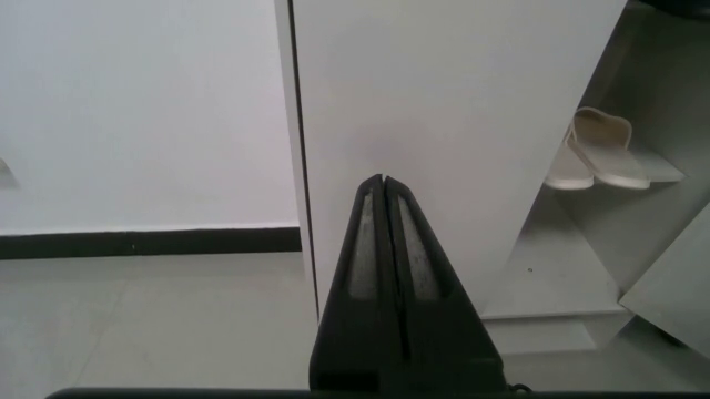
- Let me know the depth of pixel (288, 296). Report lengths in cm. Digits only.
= 76.6
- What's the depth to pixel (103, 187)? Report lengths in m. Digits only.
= 0.721
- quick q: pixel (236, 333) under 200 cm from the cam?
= yes
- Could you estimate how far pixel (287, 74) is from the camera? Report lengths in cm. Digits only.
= 27.8
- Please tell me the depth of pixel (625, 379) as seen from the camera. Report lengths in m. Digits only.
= 0.666
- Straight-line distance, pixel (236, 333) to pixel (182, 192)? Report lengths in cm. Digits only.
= 30.1
